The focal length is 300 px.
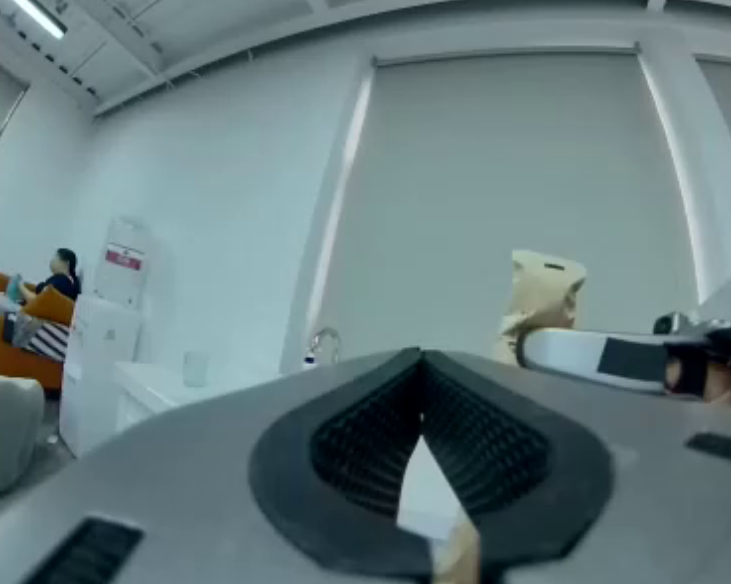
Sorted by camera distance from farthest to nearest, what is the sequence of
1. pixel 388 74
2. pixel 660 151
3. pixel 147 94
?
pixel 147 94, pixel 388 74, pixel 660 151

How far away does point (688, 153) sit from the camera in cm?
73.4

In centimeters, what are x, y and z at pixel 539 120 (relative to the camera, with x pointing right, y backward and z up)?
(80.7, -108.3, 77.1)

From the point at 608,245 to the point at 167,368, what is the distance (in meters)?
2.081

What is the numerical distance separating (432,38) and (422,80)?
0.258 meters

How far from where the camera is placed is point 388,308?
4.110ft

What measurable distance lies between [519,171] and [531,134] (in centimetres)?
21.9

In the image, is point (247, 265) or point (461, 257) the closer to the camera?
point (461, 257)

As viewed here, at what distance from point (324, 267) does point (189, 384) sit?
2.693ft

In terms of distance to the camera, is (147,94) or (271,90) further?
(147,94)

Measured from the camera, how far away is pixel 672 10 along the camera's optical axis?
2.015 feet

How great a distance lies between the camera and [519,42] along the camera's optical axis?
43.36 inches

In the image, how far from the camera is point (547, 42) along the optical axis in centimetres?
104.6

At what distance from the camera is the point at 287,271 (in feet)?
4.123

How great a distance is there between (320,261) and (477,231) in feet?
2.292

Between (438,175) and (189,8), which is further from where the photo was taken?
(189,8)

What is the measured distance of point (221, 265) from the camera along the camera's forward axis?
1.432 m

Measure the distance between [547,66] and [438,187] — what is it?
94.5 centimetres

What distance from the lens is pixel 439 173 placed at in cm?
124.9

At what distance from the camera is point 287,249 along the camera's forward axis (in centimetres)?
127.9

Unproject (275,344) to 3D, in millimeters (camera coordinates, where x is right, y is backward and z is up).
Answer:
(-353, -1221, -213)

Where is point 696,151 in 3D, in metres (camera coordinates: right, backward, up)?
(1.375, -0.701, 0.483)

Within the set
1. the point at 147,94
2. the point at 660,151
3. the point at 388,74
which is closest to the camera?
the point at 660,151
